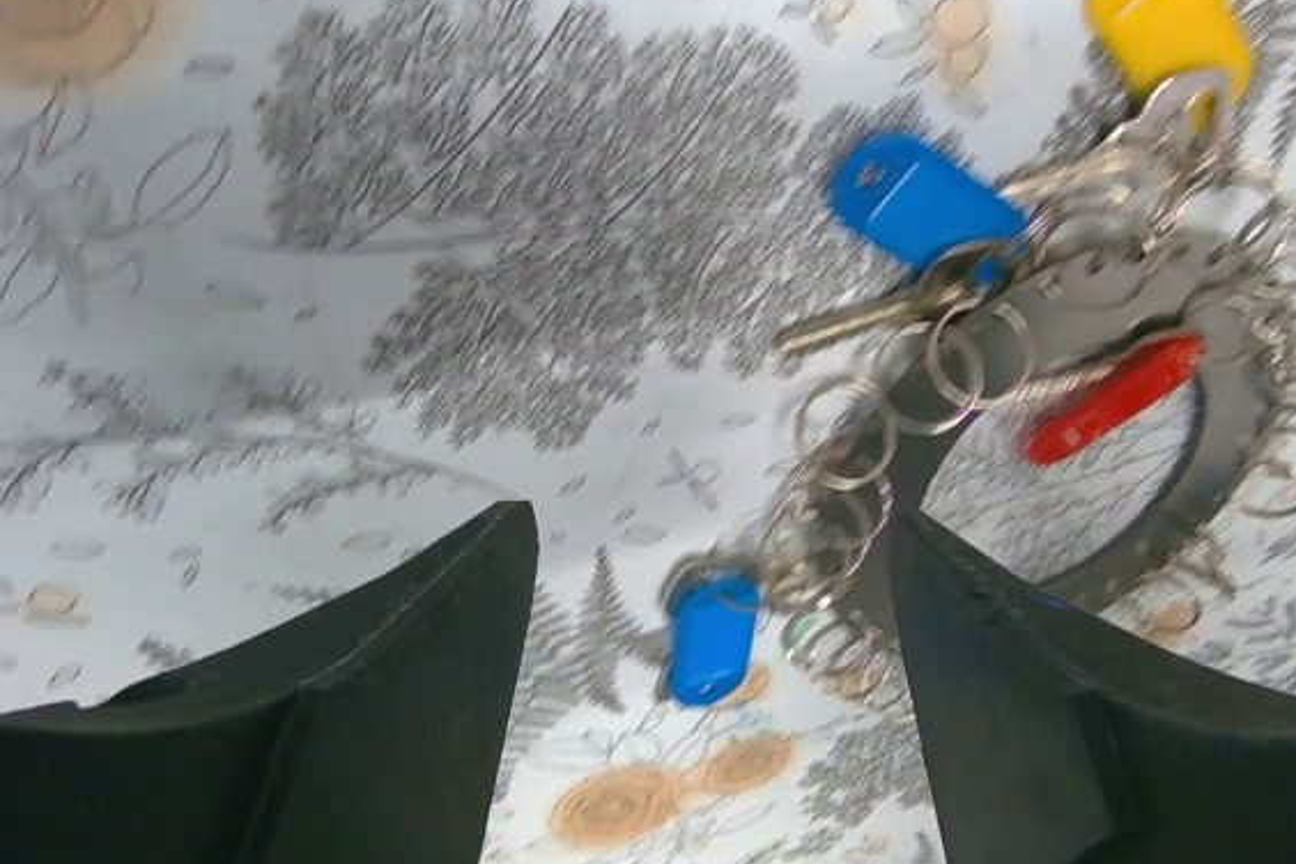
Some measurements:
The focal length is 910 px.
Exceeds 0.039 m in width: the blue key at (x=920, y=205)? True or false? False
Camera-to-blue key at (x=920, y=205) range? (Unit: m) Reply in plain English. The blue key at (x=920, y=205) appears at a camera distance of 0.173 m.
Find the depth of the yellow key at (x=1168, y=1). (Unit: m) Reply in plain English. From the lens, the yellow key at (x=1168, y=1) is about 0.167 m away.
